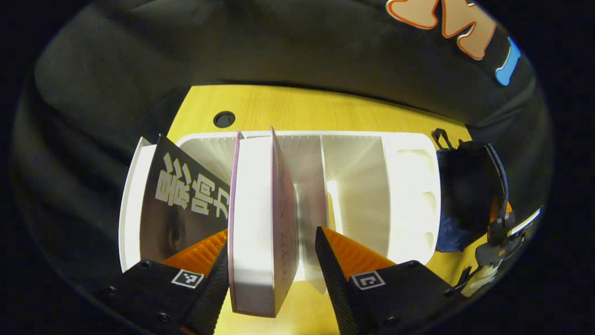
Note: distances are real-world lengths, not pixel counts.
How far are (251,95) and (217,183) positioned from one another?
0.347m

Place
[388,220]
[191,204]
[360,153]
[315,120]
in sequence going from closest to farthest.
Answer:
1. [191,204]
2. [388,220]
3. [360,153]
4. [315,120]

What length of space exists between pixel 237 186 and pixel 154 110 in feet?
1.633

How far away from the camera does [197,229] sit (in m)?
0.155

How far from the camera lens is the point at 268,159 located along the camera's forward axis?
12.2cm

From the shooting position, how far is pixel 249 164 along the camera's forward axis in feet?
0.397

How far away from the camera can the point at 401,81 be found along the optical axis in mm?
338

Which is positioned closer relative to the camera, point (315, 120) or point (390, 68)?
point (390, 68)

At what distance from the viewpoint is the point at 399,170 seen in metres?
0.219

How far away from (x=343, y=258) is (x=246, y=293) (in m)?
0.066

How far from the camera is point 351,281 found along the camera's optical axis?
0.068 metres

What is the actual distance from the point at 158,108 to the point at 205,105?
156mm

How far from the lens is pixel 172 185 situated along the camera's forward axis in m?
0.126

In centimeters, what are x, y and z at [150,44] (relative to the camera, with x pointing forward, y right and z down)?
(18.8, -29.0, -28.0)

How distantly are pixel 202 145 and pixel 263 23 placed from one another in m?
0.247

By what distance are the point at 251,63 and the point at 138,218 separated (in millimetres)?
374

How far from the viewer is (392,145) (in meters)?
0.217

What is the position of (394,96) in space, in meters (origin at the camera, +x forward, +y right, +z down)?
(0.413, 0.272, -0.214)

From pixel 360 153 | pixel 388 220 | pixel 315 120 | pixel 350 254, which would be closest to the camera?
pixel 350 254

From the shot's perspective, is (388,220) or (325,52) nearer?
(388,220)

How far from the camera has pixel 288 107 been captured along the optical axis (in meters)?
0.455

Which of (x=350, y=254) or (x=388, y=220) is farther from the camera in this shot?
(x=388, y=220)

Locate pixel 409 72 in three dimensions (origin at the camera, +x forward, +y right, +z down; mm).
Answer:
(298, 259, -232)
